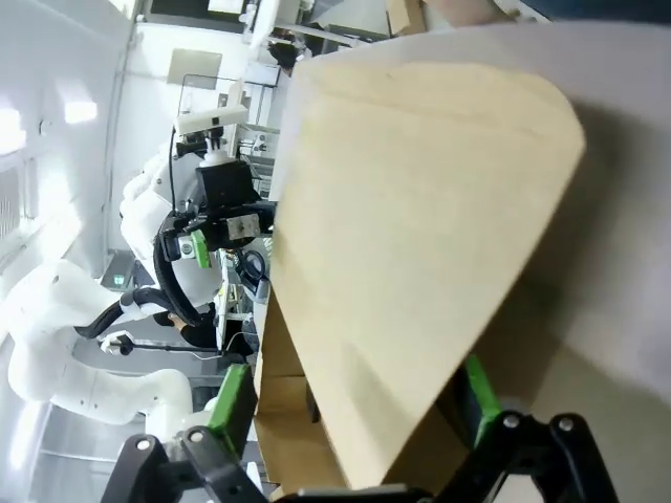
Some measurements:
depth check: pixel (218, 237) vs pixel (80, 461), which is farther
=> Pixel (80, 461)
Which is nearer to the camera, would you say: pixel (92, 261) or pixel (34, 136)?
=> Pixel (34, 136)
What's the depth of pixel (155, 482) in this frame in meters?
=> ~0.085 m
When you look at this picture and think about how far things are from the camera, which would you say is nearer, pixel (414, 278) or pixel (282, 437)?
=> Pixel (414, 278)
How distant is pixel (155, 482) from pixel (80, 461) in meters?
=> ~3.881 m
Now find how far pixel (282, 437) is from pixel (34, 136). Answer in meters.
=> ~3.332 m
